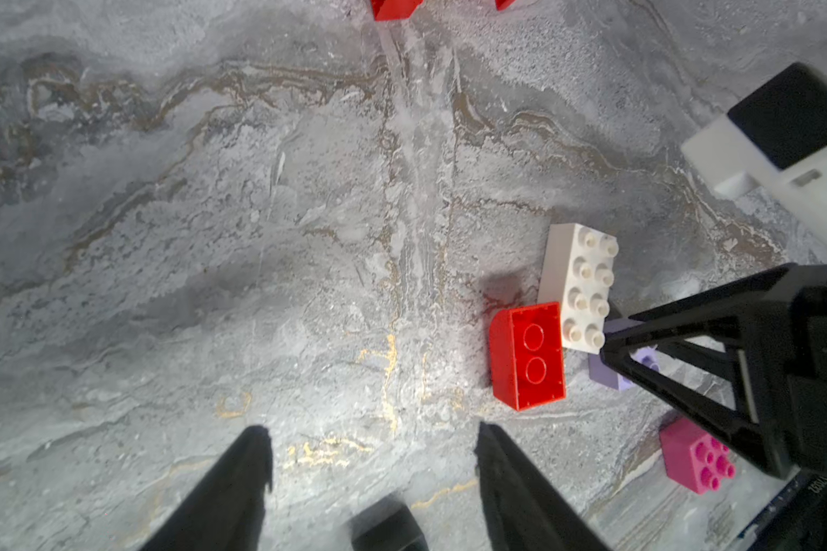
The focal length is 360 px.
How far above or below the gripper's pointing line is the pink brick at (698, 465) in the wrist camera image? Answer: down: 5.2 inches
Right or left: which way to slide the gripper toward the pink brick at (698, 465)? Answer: right
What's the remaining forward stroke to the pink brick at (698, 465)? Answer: 3.2 inches
